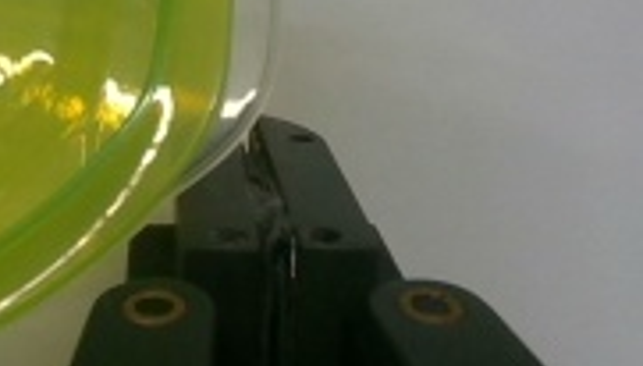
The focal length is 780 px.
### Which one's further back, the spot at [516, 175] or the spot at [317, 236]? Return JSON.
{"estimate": "spot at [516, 175]"}

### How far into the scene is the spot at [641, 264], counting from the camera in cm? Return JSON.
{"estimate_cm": 16.0}

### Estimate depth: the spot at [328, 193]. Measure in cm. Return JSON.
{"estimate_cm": 9.0}

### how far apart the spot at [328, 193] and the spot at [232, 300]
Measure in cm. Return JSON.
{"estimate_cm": 1.8}

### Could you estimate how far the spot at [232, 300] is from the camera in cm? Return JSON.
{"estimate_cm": 7.8}

